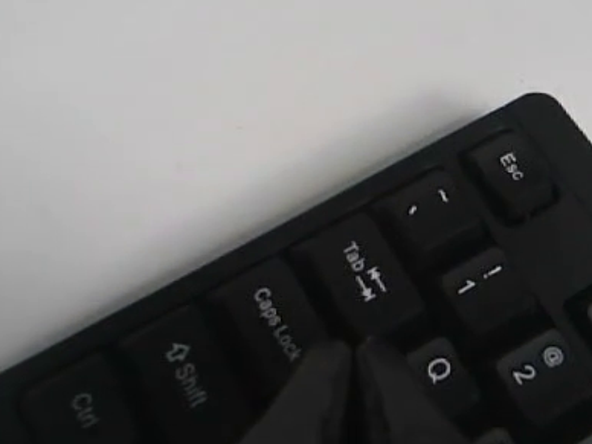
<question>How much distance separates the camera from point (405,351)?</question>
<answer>~13.9 cm</answer>
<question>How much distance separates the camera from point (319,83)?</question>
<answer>~18.5 cm</answer>
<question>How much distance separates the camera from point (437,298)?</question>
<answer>~14.3 cm</answer>
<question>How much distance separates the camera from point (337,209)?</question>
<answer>~15.3 cm</answer>
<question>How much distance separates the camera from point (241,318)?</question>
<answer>~14.3 cm</answer>
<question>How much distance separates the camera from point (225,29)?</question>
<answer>~19.1 cm</answer>
